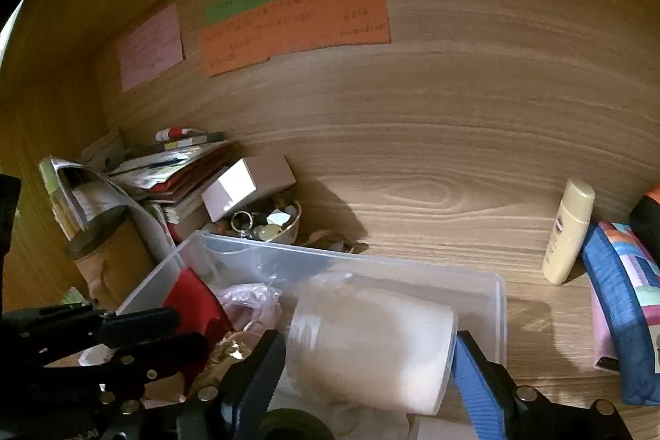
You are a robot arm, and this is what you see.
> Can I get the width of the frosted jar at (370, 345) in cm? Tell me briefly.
Maybe 6.3 cm.
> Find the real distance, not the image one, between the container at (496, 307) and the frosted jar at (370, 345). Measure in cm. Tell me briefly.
Roughly 8.2 cm in a straight line.
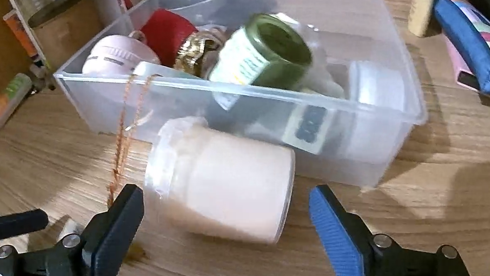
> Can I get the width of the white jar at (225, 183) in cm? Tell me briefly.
Maybe 7.2 cm.
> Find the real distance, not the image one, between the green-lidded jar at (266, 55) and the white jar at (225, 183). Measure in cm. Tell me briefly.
Roughly 6.3 cm in a straight line.
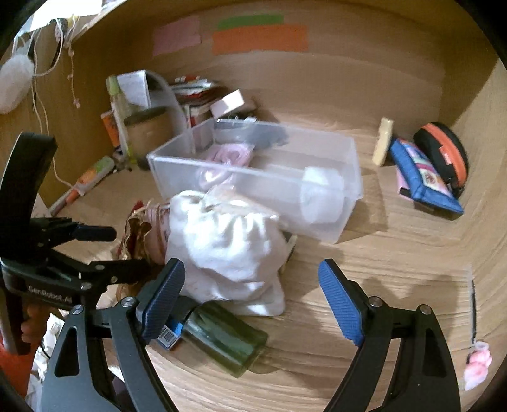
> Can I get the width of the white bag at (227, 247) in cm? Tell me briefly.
Maybe 9.0 cm.
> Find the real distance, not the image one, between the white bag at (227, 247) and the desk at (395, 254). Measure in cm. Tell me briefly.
Roughly 20.2 cm in a straight line.
